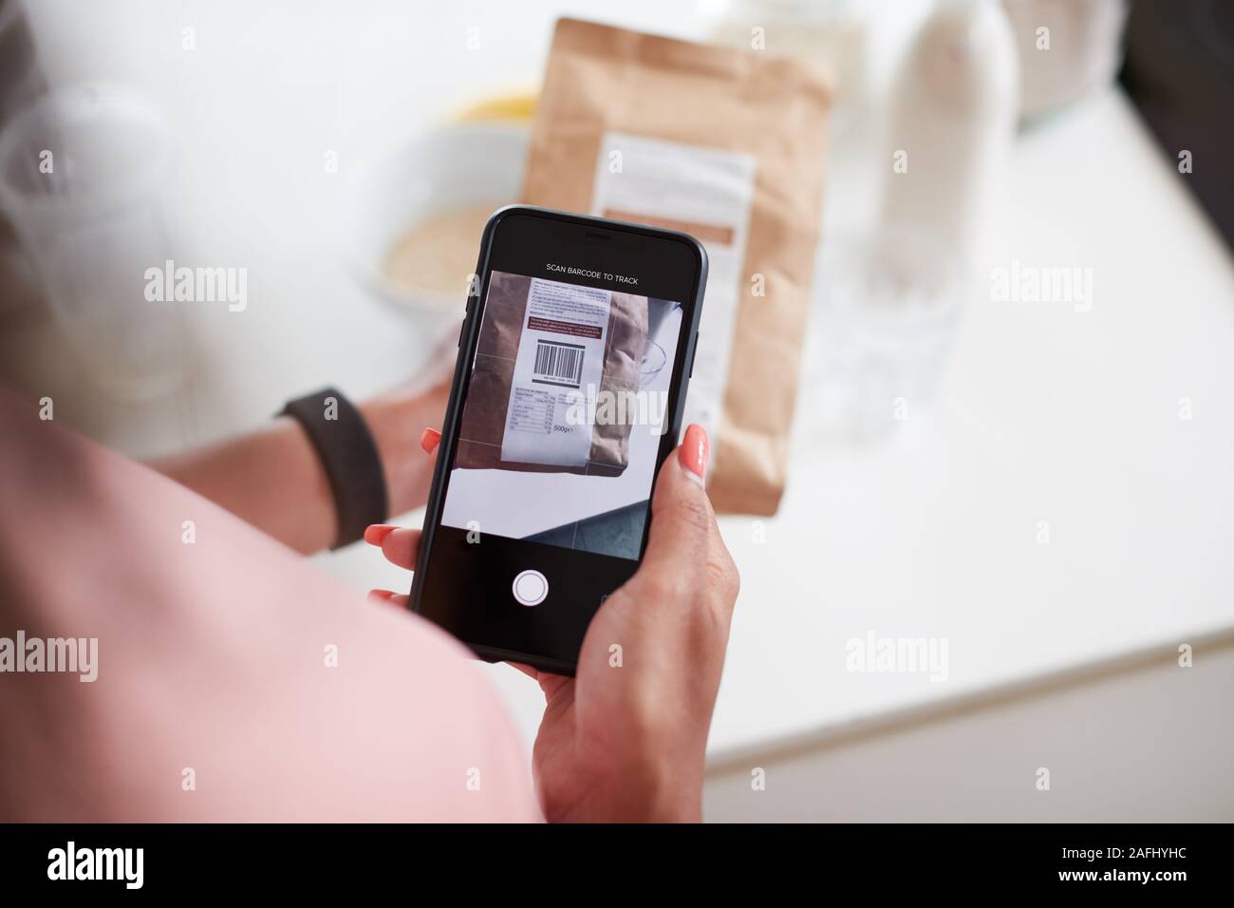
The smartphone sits 0.513 m from the camera.
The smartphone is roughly 0.078 m across.
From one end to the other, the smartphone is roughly 0.160 m.
